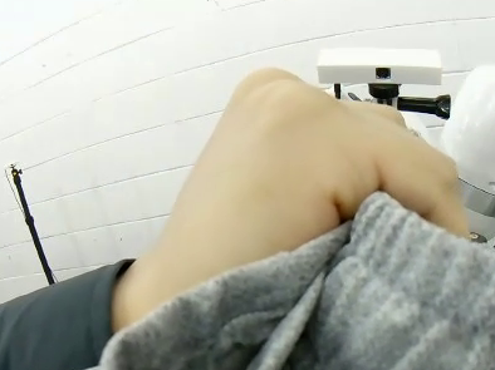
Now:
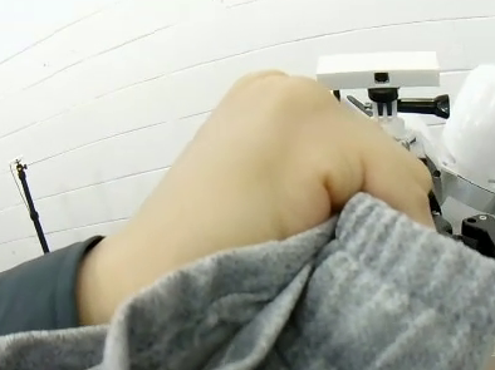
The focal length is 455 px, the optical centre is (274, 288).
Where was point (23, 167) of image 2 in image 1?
[18, 172]
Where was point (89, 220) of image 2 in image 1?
[87, 224]
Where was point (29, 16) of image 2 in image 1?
[25, 20]
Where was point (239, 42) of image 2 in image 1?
[235, 45]
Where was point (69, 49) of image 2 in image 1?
[65, 53]
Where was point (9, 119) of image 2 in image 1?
[5, 123]
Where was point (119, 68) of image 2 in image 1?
[116, 72]
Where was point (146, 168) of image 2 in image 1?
[142, 172]
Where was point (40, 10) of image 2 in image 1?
[36, 14]
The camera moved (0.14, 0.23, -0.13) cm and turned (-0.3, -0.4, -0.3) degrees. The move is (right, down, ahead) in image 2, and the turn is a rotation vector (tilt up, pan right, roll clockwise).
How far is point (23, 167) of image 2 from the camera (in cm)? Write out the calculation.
Match in image 1: (18, 172)
Lens distortion: too large to triangulate
Depth ≈ 159.6 cm
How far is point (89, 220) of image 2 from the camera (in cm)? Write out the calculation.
Match in image 1: (87, 224)
Lens distortion: too large to triangulate
Depth ≈ 193.3 cm
